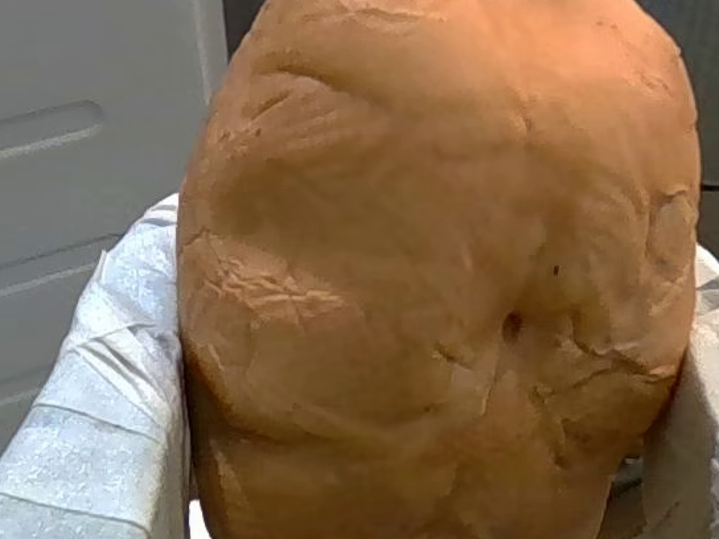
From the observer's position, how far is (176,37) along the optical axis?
0.804 ft

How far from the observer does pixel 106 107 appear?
0.25m

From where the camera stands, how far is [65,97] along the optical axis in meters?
0.24

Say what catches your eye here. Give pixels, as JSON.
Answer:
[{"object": "orange-tan lumpy bread", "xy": [434, 264]}]

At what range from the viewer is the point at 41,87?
23.9cm
